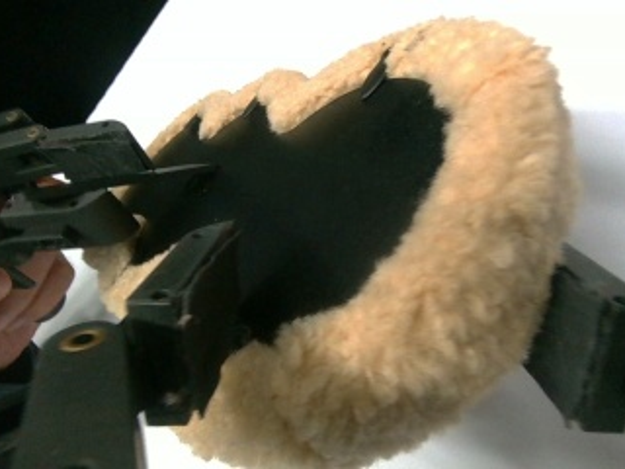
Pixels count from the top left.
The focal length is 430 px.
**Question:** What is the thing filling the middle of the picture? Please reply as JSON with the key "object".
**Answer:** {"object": "a fluffy tan fleece-like item with a smooth black panel"}

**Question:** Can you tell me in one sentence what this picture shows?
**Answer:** A fluffy tan item with a smooth black panel rests on a white surface among black gripper parts, with part of a person's hand visible at the left edge.

**Question:** What depth would a depth sensor at the camera report for the spot at <489, 260>, in centimetres?
**Answer:** approx. 8.2 centimetres

**Question:** As seen in the photo, which lies farther from the camera: the fleece at <459, 294> or the spot at <102, 215>?
**Answer:** the spot at <102, 215>

